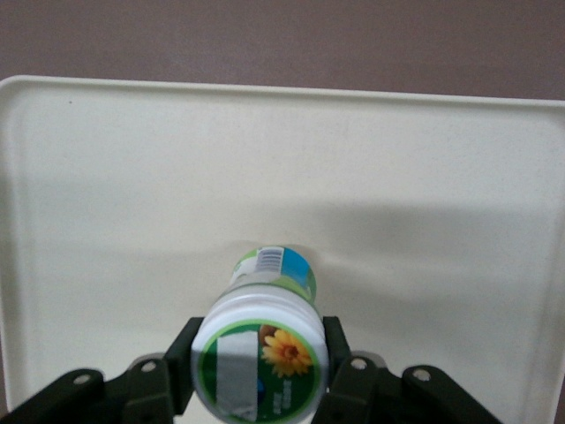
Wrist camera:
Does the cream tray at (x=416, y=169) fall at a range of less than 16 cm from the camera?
No

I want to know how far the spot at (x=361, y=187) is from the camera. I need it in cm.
21.9

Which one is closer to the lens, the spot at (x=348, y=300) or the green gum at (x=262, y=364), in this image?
green gum at (x=262, y=364)

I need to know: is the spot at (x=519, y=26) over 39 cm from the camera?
No

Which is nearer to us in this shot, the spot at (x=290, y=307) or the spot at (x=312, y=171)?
spot at (x=290, y=307)

